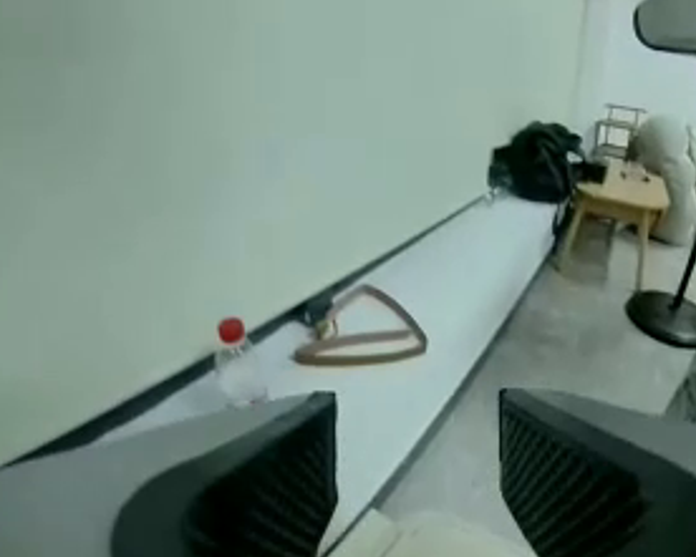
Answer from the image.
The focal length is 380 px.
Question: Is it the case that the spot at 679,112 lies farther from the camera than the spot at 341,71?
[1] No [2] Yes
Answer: 2

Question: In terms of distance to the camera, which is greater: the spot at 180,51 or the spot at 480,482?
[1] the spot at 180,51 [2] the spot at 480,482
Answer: 2

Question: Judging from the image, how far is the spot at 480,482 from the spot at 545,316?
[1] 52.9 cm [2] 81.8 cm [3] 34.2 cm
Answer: 2

